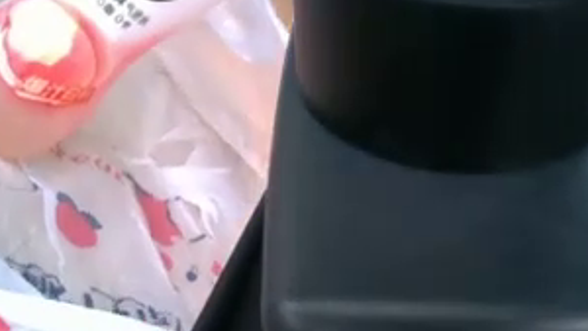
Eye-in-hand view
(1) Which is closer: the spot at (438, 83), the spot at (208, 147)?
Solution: spot at (438, 83)
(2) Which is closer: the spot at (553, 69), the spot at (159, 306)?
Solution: spot at (553, 69)
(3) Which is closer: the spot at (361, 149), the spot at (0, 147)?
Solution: spot at (361, 149)
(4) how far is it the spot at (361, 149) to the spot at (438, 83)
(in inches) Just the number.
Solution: 0.5
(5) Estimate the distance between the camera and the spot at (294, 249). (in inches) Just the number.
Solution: 2.3
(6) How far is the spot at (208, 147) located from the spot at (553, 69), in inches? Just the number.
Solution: 18.3
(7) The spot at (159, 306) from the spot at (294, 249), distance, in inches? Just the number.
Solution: 12.6
